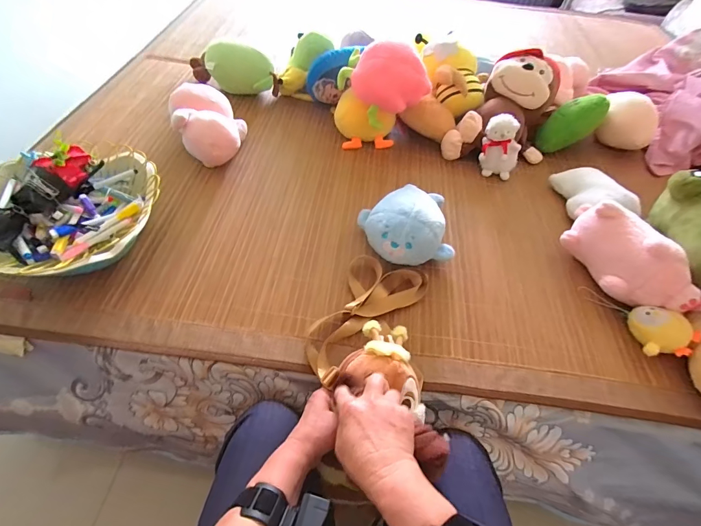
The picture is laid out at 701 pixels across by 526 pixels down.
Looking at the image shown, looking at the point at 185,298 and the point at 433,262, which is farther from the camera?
the point at 433,262

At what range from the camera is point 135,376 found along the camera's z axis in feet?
1.859

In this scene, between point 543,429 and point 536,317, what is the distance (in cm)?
18.1

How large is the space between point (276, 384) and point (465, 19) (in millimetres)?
1624

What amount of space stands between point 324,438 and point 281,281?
0.274m

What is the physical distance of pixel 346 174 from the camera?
2.700 feet

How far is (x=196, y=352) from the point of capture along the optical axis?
54.7 centimetres

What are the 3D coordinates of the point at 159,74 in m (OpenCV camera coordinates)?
(-0.533, -0.524, 1.003)

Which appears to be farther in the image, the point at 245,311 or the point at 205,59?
the point at 205,59

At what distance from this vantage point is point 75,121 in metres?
0.858

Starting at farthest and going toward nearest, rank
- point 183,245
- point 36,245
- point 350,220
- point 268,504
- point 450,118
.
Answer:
point 450,118, point 350,220, point 183,245, point 36,245, point 268,504

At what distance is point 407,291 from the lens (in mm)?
624

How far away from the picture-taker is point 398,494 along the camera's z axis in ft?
1.096

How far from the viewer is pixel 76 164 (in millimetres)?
589

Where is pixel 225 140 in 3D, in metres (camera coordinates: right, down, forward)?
(-0.260, -0.256, 0.752)

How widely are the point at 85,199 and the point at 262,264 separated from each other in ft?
1.007

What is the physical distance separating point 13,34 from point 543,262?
1754 millimetres

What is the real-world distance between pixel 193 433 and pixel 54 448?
35.17 inches

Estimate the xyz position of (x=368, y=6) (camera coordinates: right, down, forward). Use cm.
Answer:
(7.4, -102.4, 143.6)

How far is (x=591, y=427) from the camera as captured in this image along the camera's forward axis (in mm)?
559

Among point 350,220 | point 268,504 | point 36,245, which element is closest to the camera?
point 268,504

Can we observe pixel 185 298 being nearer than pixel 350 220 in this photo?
Yes

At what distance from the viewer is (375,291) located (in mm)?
608
